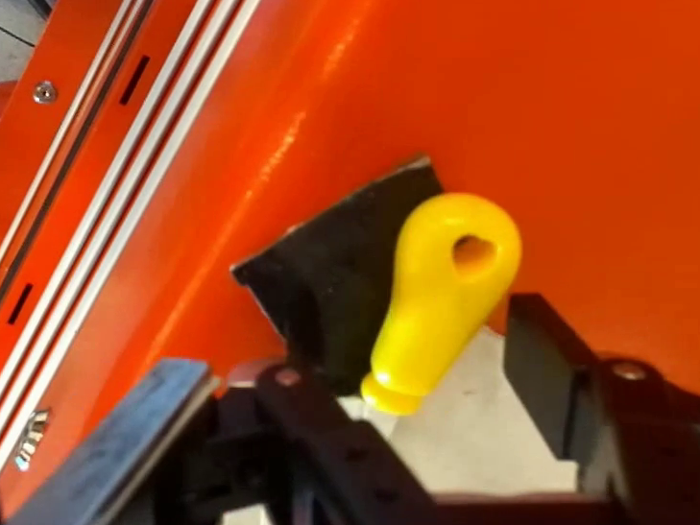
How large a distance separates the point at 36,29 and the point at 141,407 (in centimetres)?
112.0

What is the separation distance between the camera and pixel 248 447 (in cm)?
11.6

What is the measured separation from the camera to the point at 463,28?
15.2 centimetres

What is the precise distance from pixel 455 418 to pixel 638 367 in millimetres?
72

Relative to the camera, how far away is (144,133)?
0.366 metres

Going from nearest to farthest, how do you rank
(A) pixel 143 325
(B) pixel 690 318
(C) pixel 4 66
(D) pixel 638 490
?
(D) pixel 638 490, (A) pixel 143 325, (B) pixel 690 318, (C) pixel 4 66

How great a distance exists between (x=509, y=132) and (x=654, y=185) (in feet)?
0.145

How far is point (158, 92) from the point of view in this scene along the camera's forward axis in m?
0.365

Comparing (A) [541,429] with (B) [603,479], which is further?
(A) [541,429]

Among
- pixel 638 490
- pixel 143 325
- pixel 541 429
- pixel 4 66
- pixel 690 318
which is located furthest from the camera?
pixel 4 66

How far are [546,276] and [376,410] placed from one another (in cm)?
5.5

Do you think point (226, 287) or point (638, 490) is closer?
point (638, 490)

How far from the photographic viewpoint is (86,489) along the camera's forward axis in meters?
0.092

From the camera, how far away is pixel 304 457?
9.8 centimetres

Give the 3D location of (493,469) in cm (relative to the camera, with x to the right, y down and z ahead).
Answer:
(4.1, 6.0, 20.6)

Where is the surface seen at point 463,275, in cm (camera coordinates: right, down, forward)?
(2.4, 0.3, 15.5)

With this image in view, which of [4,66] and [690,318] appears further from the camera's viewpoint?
[4,66]

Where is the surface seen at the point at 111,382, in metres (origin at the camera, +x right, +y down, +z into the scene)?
(-0.062, 0.031, 0.178)

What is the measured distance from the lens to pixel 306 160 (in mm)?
156

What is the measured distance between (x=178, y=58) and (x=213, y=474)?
28.9 centimetres

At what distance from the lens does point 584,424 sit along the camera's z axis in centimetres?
13.2

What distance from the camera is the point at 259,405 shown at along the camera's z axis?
0.401 ft

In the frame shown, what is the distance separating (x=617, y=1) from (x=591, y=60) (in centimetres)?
1.3
